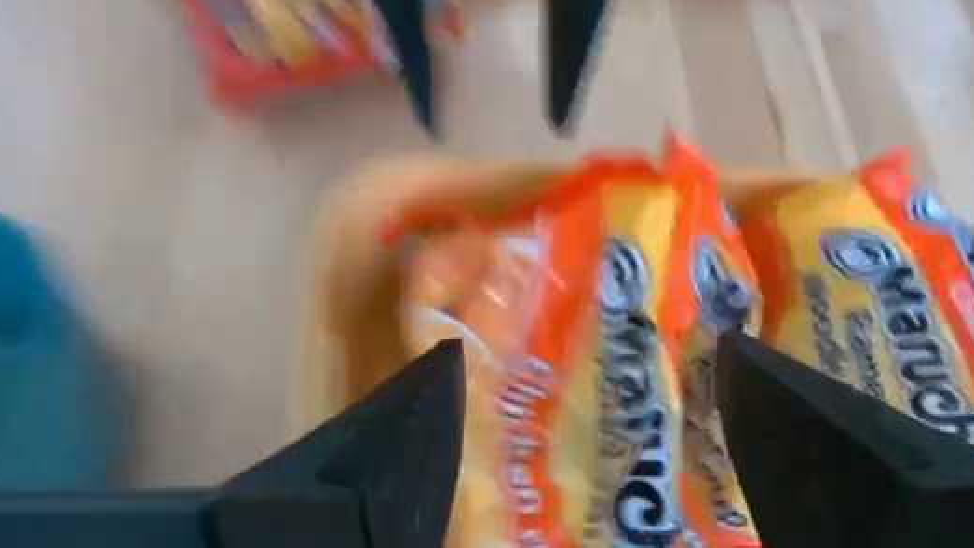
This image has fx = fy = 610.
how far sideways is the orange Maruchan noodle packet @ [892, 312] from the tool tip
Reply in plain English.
Approximately 10.3 cm to the right.
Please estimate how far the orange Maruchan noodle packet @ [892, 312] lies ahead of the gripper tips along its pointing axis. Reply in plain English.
7.3 cm more.
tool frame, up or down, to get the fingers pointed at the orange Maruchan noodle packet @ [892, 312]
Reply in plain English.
Shift down.
